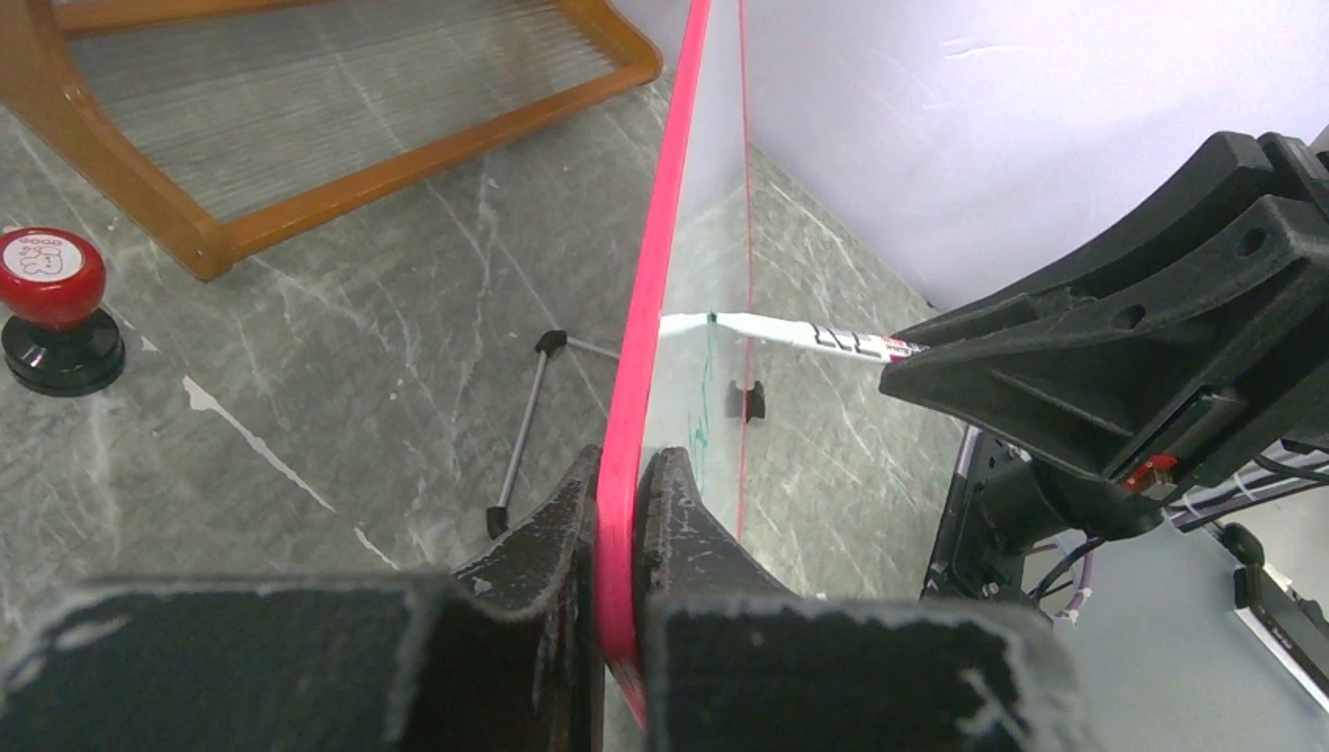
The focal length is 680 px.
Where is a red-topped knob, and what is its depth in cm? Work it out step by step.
Location: (52, 270)
Edges: (53, 229), (53, 329)
Size in pixels = 329 − 229 = 100 px
Real size ≈ 3.9 cm
Distance from the camera = focal length × real size ÷ size in pixels = 680 × 3.9 ÷ 100 = 26.5 cm
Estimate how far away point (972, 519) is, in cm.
56.5
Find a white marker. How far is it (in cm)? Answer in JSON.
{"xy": [804, 336], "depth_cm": 24.2}
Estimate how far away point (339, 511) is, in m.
0.332
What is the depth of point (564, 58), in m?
0.648
